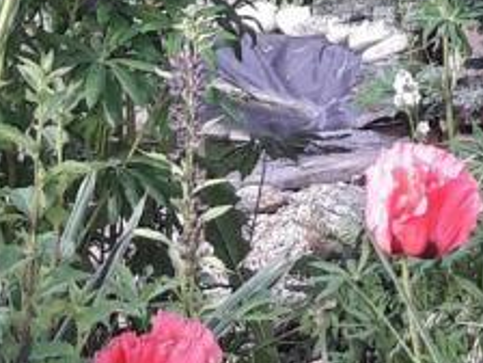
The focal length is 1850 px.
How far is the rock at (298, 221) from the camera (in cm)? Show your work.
Edges: (249, 242), (364, 206)
Real size: about 24.1 cm
Size in the image = sqrt((364 - 249)^2 + (242 - 206)^2) = 121 px
Distance from the camera = focal length * real size / size in the image = 1850 * 24.1 / 121 = 368.5 cm
